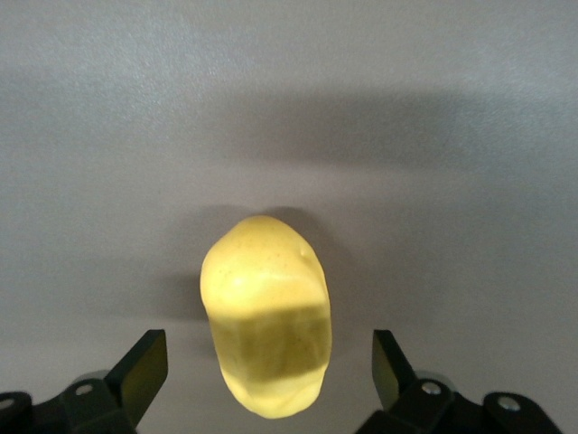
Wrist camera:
| the spot at 107,182 depth (from camera) (mm) | 160 |
| est. distance the spot at 44,348 to the spot at 15,355 (mm) | 18 |
| the spot at 44,348 depth value (mm) | 189 |
| foreground pick, the spot at 169,25 vs the spot at 15,355 | spot at 169,25 |
| measured depth of the spot at 512,300 (mm) | 178 |
| distance from camera to the spot at 453,202 (mm) | 162 |
| the spot at 404,317 observed depth (mm) | 181 |
